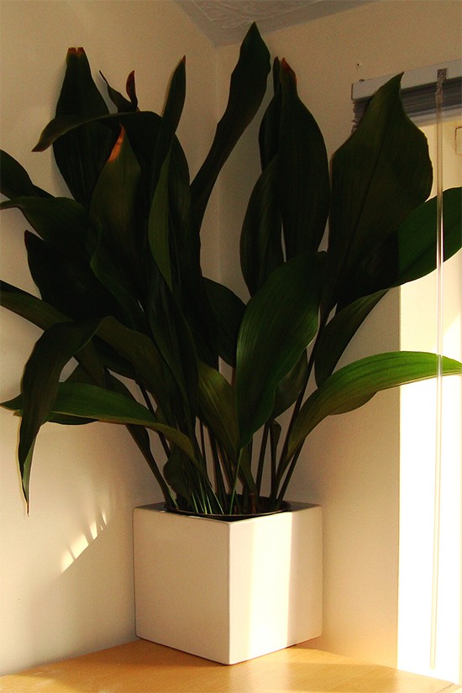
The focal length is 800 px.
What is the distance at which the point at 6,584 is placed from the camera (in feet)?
4.02

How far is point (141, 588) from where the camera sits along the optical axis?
4.42ft

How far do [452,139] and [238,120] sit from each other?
0.40 meters

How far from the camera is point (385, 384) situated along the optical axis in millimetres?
1179

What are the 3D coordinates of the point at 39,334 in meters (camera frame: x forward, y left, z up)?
(1.28, 0.31, 0.02)

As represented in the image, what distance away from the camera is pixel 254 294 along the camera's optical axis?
1.29m

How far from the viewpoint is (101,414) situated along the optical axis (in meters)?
1.11

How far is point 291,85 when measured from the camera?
4.29 feet

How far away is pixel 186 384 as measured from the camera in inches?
47.6

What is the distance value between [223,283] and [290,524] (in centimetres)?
51

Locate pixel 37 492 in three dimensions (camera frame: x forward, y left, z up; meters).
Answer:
(1.27, 0.31, -0.23)

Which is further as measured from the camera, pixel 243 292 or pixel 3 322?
pixel 243 292

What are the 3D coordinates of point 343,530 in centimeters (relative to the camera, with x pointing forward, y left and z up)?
(139, -20, -32)

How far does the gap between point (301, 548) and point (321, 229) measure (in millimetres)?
526

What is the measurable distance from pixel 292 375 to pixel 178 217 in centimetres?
31

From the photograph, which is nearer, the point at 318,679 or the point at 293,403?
the point at 318,679

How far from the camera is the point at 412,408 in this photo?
1.34 meters

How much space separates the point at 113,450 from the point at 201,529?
243 mm

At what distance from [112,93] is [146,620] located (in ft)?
2.89

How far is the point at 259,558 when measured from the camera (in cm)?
124

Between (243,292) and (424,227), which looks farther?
(243,292)
